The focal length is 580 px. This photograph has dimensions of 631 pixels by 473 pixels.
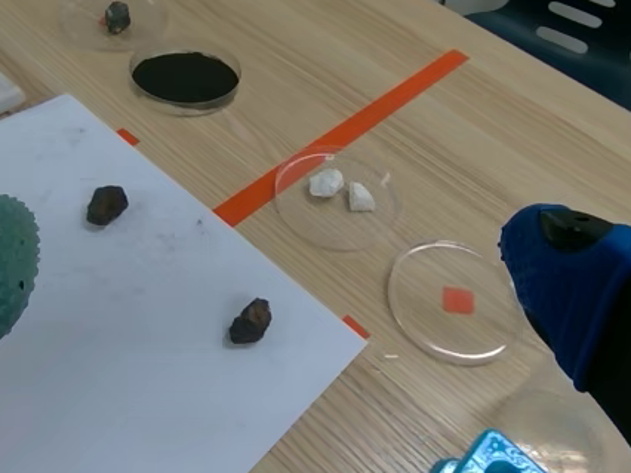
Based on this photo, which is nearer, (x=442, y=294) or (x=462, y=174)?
(x=442, y=294)

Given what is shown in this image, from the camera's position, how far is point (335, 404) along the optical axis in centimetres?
32.7

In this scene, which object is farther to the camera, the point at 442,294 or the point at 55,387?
the point at 442,294

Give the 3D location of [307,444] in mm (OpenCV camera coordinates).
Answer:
(-4, 109, 311)

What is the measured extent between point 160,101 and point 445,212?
0.774ft

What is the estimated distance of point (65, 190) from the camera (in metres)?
0.385

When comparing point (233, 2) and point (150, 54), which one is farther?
point (233, 2)

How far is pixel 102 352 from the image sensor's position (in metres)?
0.322

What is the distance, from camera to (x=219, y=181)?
41.3 cm

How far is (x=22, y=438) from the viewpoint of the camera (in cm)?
29.0

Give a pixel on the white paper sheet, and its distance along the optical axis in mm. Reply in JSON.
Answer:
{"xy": [95, 331], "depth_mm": 329}

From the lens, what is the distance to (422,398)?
338 millimetres

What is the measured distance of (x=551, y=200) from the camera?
45.9 cm

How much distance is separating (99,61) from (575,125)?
0.423 m

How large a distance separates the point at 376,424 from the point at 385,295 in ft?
0.281

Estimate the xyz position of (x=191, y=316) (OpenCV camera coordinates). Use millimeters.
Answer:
(-73, 47, 345)

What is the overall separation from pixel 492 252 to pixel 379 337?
0.380ft

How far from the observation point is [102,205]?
36.5cm
